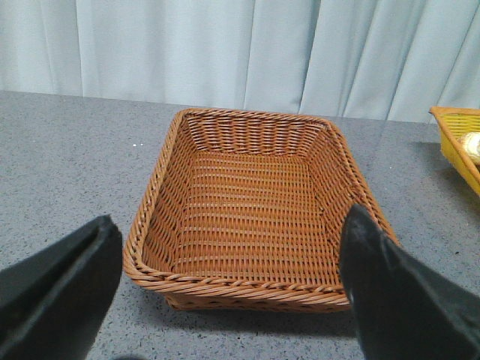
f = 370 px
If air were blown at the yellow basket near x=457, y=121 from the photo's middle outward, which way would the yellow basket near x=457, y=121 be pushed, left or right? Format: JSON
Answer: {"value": "right"}
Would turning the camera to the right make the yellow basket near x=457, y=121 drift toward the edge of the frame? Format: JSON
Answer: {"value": "no"}
